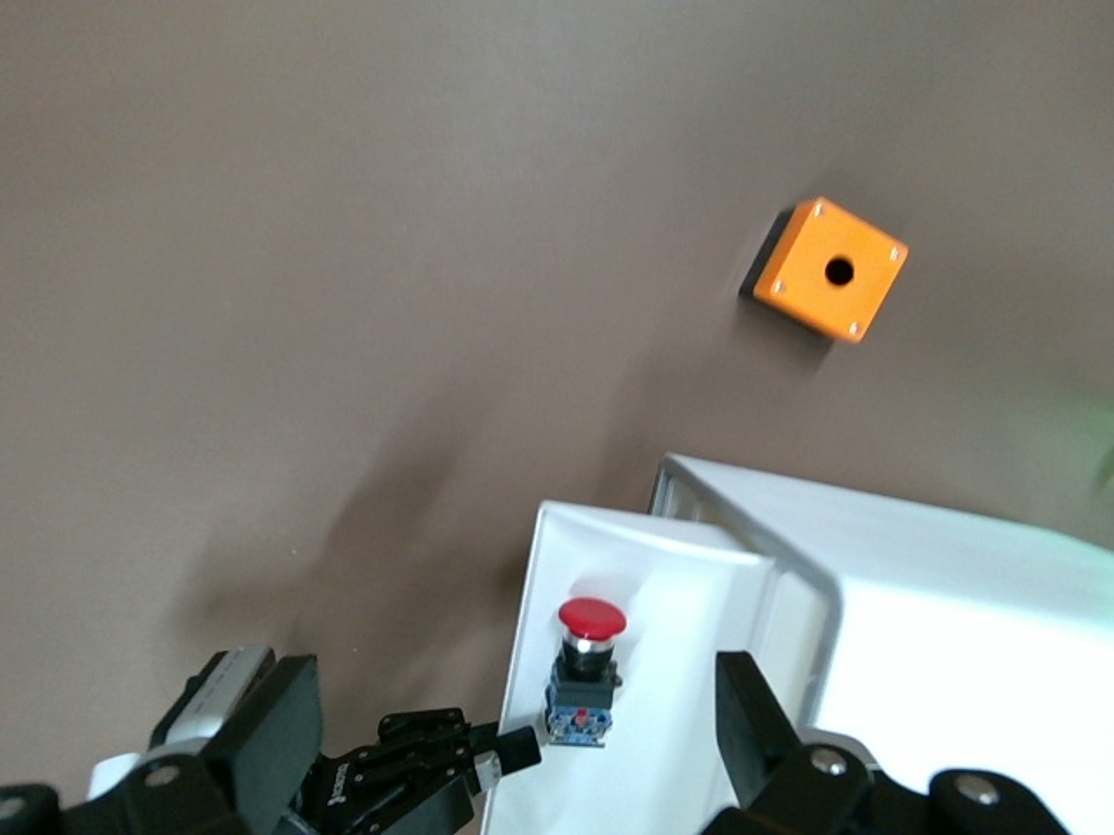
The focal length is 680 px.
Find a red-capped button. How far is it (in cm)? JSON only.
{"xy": [589, 618], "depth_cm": 36.9}
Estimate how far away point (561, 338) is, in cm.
51.6
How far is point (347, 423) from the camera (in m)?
0.513
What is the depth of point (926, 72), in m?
0.504
